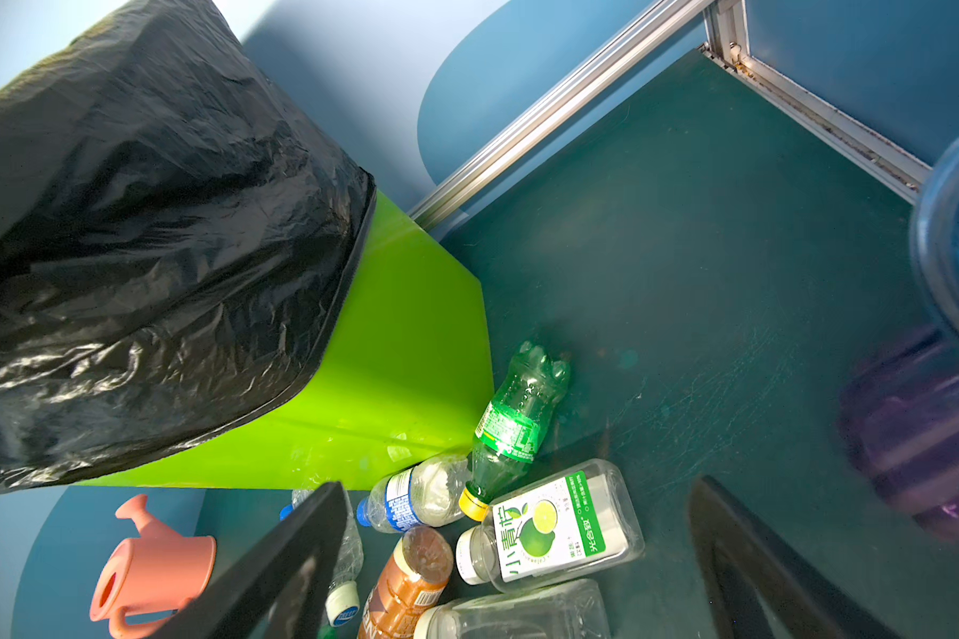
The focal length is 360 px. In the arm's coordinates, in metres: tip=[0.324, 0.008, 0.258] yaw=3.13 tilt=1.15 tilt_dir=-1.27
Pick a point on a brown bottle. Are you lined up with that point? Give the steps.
Brown bottle: pixel (416, 573)
Going straight down, the gripper lands at: (691, 530)
Gap right in the picture ≈ -0.222 m
Gap up in the picture ≈ -0.026 m
Picture right, in the arm's axes = (cos(yaw), sin(yaw)) = (cos(3.13), sin(3.13)) = (-1.000, 0.012)
Picture up, in the arm's axes = (-sin(yaw), cos(yaw)) = (-0.012, -1.000)
Move = gap right × picture right + gap up × picture up = -0.222 × (-1.000, 0.012) + (-0.026) × (-0.012, -1.000) = (0.222, 0.023) m
New position = tip + move = (0.324, 0.008) + (0.222, 0.023) = (0.546, 0.031) m
Distance to move = √(0.222² + 0.023²) = 0.223 m
Lined up (within 0.02 m)? 0.223 ≥ 0.02, so no
